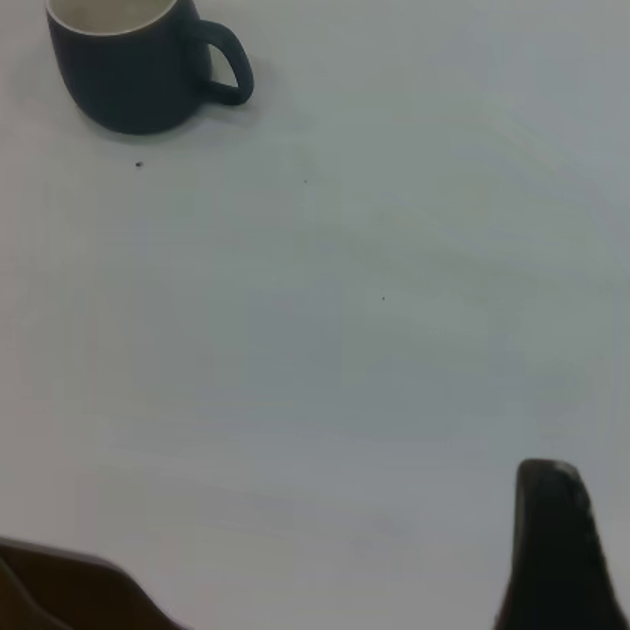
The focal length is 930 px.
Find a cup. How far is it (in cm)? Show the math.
Pixel: (133, 43)
Edge pixels: (58, 68), (199, 17)
Span in the image = sqrt((199 - 58)^2 + (68 - 17)^2) = 150 px
Physical span: about 9.1 cm
Distance = focal length * physical span / span in the image = 930 * 9.1 / 150 = 56.4 cm
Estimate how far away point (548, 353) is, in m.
0.522
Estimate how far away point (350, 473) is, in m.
0.485
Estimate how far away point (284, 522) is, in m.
0.472
